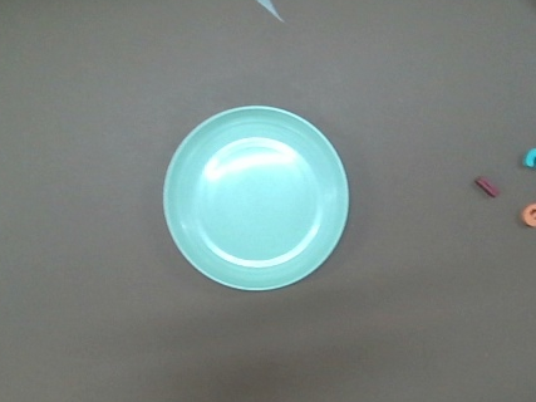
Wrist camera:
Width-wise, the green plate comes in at 7.8 in.
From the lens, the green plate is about 21.2 in away.
